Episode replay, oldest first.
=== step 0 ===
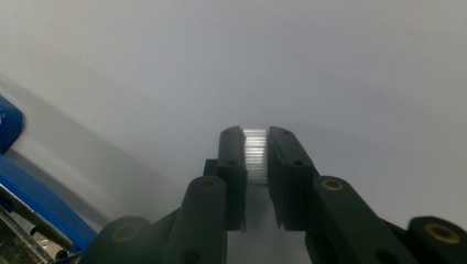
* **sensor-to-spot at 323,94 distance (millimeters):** 118
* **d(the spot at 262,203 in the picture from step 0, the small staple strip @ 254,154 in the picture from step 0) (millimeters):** 30
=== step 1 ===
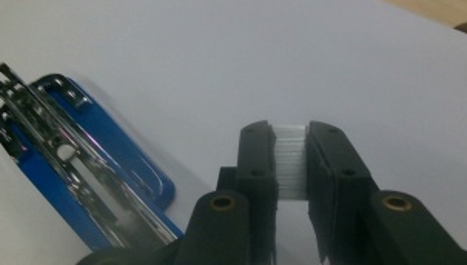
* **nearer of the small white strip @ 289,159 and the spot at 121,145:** small white strip @ 289,159
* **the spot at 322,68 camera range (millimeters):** 202
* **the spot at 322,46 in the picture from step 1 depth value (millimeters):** 211
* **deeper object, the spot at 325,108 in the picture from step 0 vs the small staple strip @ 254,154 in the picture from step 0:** spot at 325,108 in the picture from step 0
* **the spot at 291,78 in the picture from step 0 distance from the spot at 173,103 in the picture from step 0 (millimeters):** 61
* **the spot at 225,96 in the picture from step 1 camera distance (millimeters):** 208
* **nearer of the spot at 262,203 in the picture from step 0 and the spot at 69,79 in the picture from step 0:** spot at 262,203 in the picture from step 0
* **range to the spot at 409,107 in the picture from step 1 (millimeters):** 175
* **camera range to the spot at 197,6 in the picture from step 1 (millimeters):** 260
